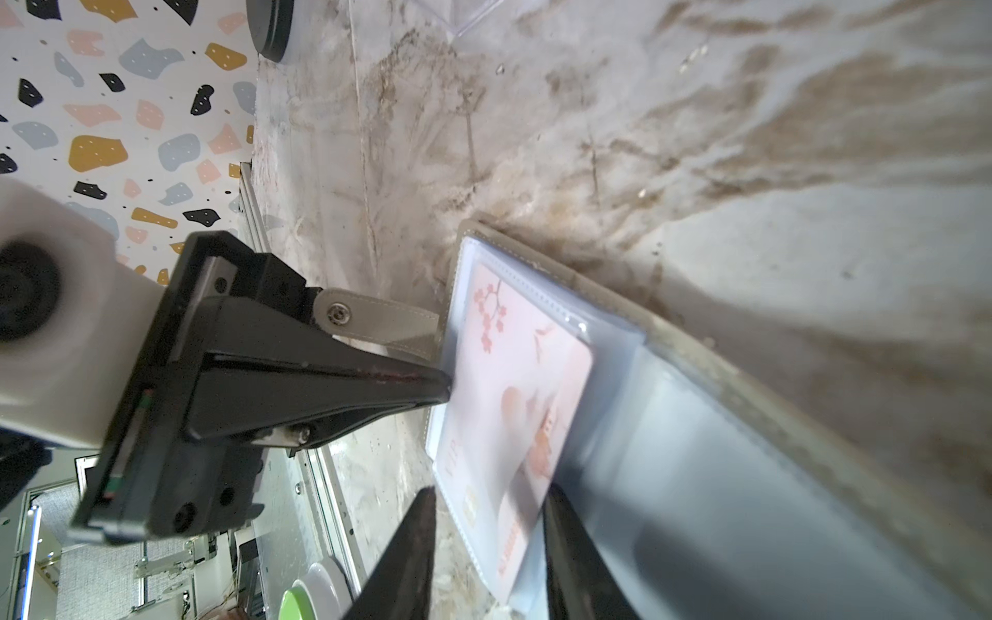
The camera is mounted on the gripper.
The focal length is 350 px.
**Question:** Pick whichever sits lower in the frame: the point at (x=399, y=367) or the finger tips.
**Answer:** the finger tips

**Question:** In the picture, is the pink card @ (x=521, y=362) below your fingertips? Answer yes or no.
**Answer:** no

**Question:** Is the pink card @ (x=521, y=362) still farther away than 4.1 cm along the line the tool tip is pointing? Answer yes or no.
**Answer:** no

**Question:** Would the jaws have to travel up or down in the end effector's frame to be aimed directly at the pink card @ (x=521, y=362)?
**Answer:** up

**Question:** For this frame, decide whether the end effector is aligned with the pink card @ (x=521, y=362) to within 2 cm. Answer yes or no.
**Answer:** no

